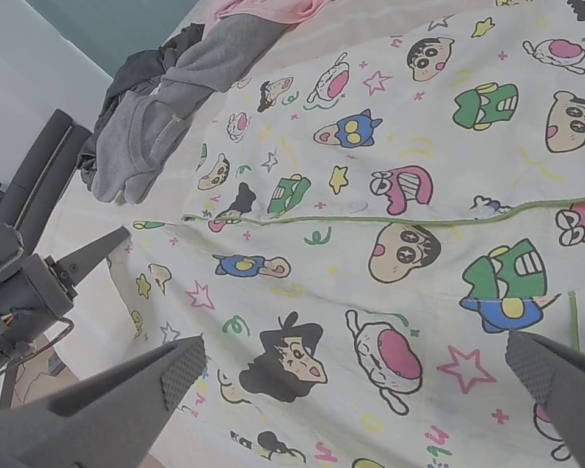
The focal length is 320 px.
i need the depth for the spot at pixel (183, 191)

about 40.7 cm

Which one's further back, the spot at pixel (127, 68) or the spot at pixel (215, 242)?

the spot at pixel (127, 68)

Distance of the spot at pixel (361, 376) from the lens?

about 16.8 cm

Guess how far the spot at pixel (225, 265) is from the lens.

about 25.5 cm

